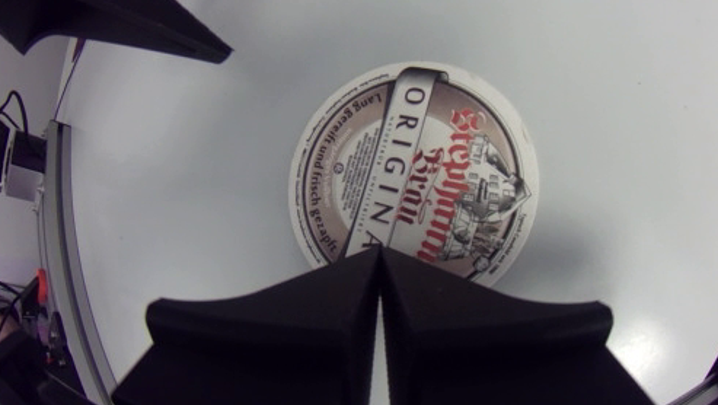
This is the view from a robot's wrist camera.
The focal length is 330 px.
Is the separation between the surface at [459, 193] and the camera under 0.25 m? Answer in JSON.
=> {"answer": true}
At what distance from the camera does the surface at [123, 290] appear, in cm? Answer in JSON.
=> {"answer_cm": 20.8}
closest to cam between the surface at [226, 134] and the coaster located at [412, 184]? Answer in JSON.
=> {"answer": "coaster located at [412, 184]"}
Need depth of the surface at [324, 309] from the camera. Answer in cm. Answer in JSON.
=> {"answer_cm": 6.8}
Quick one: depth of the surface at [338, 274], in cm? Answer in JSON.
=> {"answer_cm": 9.8}
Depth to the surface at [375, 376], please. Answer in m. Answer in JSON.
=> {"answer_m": 0.125}
